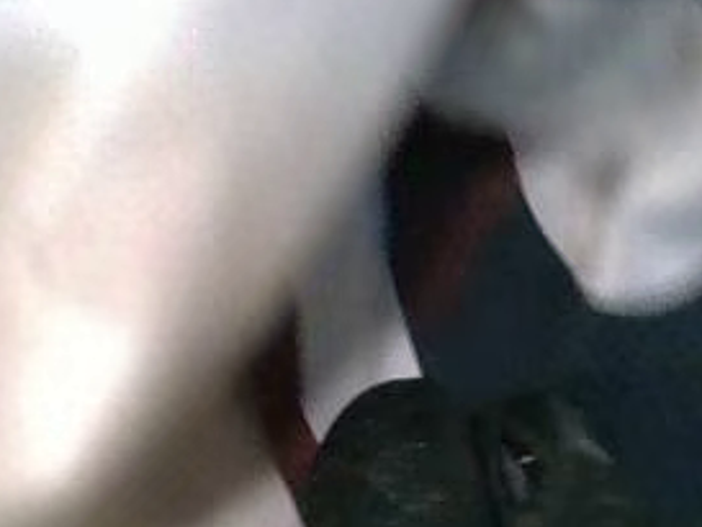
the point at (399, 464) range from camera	7 centimeters.
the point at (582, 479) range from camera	7 centimeters.
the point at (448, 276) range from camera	11 centimeters.
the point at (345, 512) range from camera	7 centimeters.
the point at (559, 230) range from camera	11 centimeters.
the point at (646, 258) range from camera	11 centimeters.
